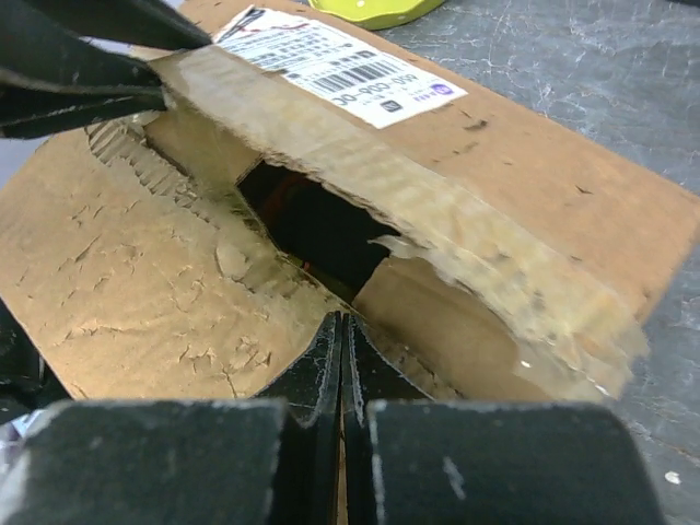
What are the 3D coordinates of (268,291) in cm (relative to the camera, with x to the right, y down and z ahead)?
(-2.9, 1.0, 15.4)

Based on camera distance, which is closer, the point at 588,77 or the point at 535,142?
the point at 535,142

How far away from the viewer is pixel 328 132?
12.5 cm

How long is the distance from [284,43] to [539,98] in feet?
0.89

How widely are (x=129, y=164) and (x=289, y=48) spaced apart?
8.9cm

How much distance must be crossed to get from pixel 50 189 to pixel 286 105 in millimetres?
134

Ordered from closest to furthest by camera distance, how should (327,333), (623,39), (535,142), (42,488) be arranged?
(42,488), (327,333), (535,142), (623,39)

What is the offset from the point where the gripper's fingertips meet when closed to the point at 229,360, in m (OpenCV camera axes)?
(-0.040, 0.013, 0.001)

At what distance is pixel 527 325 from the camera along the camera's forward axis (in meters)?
0.12

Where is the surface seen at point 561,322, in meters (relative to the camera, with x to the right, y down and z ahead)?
(0.060, 0.016, 0.119)

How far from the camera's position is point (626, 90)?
1.115 ft

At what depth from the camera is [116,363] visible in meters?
0.16

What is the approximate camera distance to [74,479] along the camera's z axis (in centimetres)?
3.1

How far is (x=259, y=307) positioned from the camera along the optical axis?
15.3 cm

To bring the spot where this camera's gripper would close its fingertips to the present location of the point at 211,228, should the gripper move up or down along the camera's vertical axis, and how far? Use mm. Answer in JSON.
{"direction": "up", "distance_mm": 35}

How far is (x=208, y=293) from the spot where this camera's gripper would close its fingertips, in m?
0.05

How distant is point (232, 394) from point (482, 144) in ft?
0.40

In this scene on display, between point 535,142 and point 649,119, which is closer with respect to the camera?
point 535,142

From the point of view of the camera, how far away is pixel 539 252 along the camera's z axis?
4.94 inches

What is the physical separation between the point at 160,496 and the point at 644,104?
16.29 inches

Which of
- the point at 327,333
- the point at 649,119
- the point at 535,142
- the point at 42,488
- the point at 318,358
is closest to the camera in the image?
the point at 42,488

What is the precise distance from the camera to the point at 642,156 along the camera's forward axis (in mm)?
319

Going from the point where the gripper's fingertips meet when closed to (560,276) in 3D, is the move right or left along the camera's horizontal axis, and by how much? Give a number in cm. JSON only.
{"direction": "right", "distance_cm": 6.4}

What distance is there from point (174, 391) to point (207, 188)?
0.08 metres

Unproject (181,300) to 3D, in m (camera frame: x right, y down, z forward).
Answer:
(-0.063, 0.014, 0.162)

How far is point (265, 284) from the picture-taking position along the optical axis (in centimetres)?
15.6

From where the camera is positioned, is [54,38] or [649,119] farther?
[649,119]
